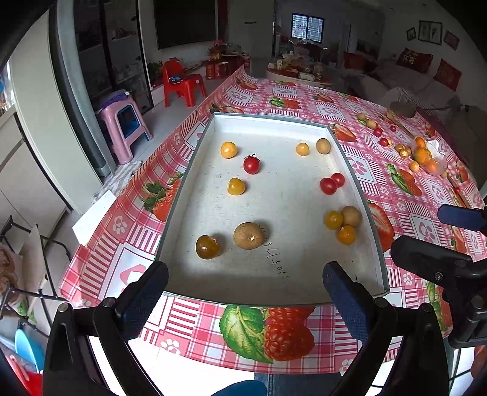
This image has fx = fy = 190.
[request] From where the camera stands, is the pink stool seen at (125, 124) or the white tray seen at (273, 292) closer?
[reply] Looks like the white tray.
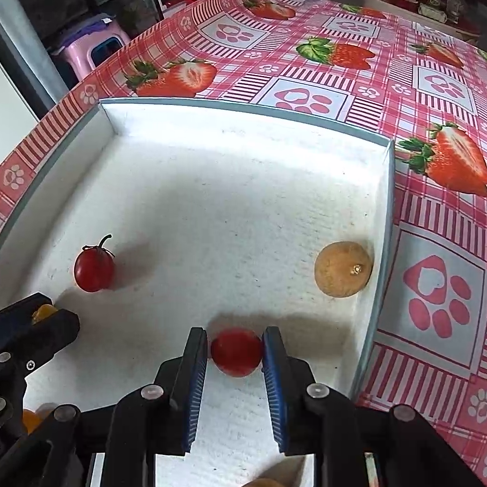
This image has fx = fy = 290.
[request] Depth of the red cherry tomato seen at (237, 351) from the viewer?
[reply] It's about 11.2 cm away.
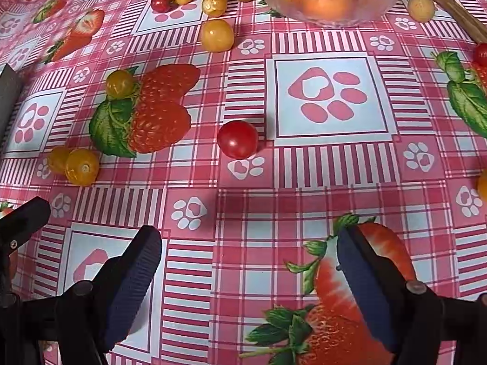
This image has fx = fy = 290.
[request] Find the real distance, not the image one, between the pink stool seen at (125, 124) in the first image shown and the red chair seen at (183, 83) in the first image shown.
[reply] Just about 82.9 cm.
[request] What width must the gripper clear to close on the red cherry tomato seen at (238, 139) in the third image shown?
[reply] That'd be about 2.2 cm.
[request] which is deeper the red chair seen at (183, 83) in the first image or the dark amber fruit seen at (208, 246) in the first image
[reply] The red chair.
